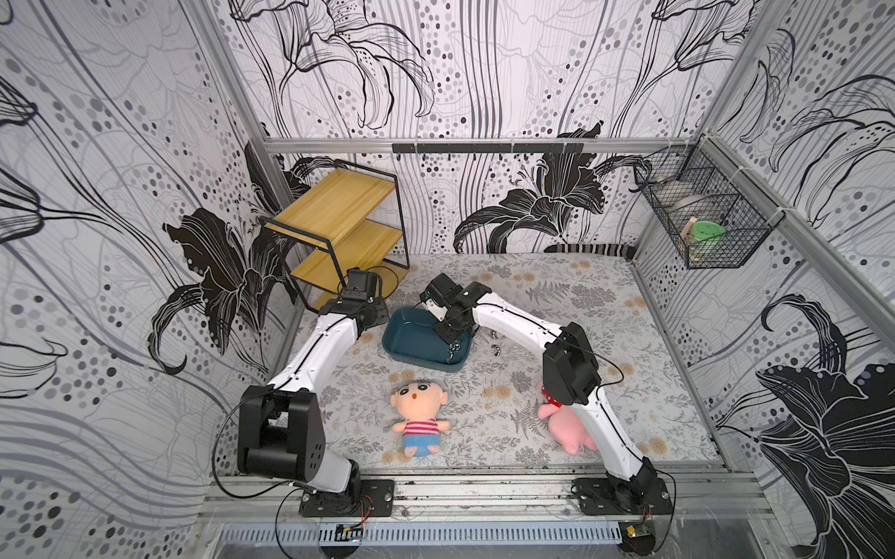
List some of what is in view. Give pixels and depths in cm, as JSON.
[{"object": "wooden shelf black metal frame", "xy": [337, 225], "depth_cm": 82.7}, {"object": "pink plush toy red hat", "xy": [567, 425], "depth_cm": 78.1}, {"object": "black wire basket", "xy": [715, 217], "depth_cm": 82.8}, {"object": "pile of silver wing nuts", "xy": [454, 347], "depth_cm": 98.7}, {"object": "boy plush doll striped shirt", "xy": [419, 402], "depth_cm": 81.6}, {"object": "green round lid", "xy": [701, 230], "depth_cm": 81.4}]
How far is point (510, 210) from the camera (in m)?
1.126
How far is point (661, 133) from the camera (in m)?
0.939
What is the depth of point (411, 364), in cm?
95.2
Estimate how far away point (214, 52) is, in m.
0.747
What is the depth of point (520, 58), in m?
0.796
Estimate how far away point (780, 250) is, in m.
0.721
